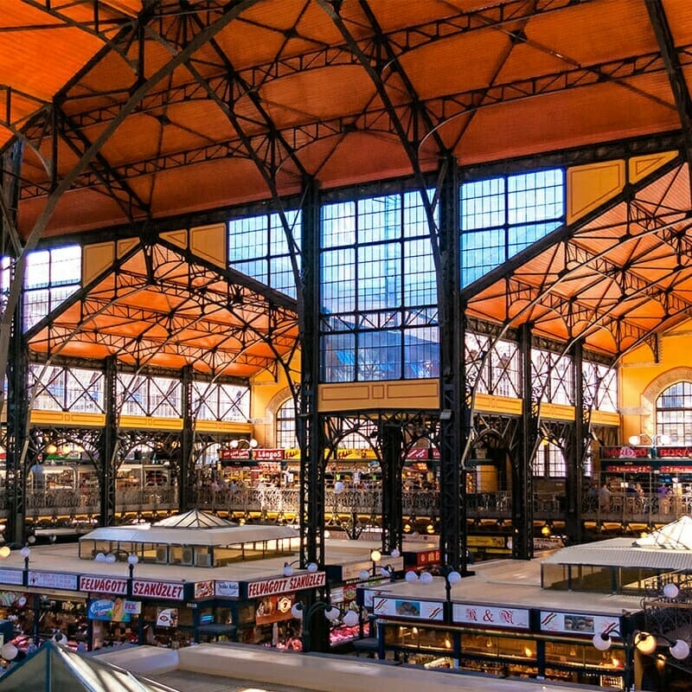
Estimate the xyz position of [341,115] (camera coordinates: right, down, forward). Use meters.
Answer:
(-0.15, -7.39, 32.00)

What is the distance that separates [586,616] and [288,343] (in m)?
36.1

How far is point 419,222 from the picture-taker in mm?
32656

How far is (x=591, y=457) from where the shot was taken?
5000 cm

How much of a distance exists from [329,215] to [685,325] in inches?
966

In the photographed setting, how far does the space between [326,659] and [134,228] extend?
2542 cm

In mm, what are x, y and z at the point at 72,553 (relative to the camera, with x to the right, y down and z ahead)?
(-11209, 8482, 40844)

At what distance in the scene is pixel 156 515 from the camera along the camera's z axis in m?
53.6

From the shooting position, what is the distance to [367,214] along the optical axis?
3375 cm

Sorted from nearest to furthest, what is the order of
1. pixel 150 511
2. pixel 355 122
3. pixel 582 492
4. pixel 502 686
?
pixel 502 686
pixel 355 122
pixel 582 492
pixel 150 511

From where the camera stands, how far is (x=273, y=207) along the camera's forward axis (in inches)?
1390

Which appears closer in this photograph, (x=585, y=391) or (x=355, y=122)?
(x=355, y=122)

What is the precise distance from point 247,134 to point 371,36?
674 cm

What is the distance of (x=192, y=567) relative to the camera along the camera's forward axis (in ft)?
114

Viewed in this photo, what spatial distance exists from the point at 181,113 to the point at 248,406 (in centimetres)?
3204

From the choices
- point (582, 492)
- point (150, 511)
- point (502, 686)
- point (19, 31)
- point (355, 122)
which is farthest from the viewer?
point (150, 511)

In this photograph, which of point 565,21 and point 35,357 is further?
point 35,357

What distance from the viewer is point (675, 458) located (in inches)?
1831

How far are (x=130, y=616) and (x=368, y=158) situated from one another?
1660cm

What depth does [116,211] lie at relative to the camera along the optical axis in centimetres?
3884

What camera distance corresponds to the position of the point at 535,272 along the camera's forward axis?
34031 millimetres

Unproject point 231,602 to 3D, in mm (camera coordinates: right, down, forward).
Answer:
(-3484, 7797, 30328)

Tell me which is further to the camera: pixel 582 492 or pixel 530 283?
pixel 582 492
